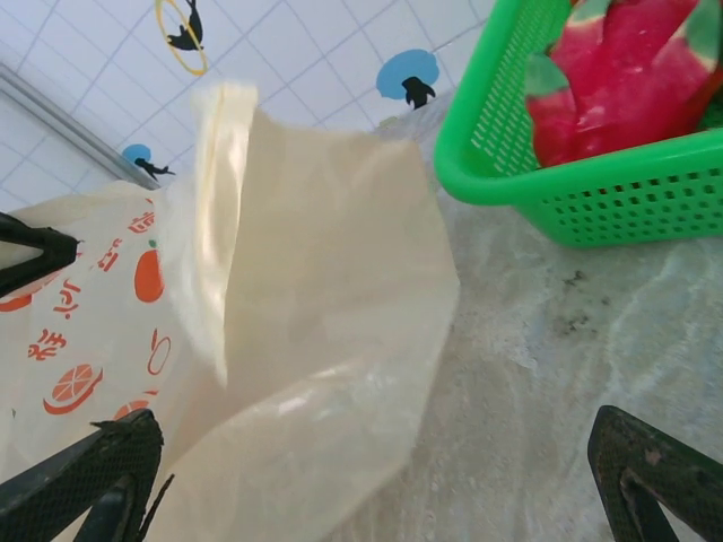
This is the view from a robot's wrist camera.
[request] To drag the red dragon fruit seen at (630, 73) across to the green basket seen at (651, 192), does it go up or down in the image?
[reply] down
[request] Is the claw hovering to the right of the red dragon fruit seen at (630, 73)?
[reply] no
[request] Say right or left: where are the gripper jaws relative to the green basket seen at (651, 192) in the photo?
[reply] left
